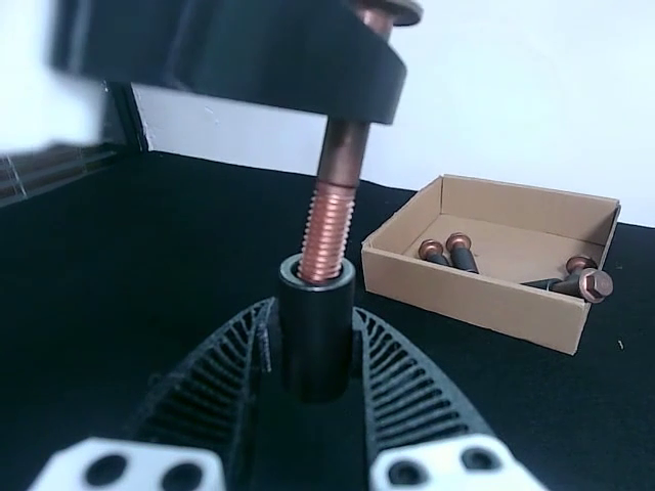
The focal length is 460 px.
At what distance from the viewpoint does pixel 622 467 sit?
0.721 ft

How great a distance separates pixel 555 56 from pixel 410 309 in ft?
0.819

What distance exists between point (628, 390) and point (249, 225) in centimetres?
35.8

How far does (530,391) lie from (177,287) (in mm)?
282

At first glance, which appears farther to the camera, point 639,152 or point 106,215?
point 106,215

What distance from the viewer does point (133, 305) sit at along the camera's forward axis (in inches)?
14.72

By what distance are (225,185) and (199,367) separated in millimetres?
521

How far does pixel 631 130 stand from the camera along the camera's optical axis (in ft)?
1.267

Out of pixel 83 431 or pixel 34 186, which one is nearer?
pixel 83 431

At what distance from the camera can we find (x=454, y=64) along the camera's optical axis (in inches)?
17.25

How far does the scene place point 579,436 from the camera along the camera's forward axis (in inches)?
9.32

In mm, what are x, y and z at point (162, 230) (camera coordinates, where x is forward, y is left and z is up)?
(493, 190, 16)

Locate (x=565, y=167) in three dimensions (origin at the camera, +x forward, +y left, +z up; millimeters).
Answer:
(427, -208, 73)

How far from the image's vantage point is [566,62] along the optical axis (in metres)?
0.389

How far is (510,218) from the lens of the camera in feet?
1.387

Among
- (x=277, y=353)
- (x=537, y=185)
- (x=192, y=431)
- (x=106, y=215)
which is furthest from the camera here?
(x=106, y=215)

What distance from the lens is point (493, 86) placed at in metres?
0.429
